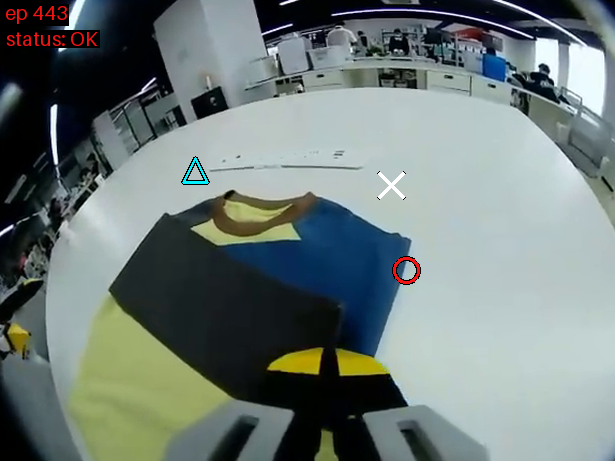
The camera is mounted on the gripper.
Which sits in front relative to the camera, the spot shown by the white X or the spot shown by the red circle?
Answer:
spot shown by the red circle
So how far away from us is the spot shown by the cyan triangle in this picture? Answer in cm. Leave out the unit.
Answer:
43.3
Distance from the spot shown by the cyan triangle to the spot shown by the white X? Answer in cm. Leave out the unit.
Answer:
39.4
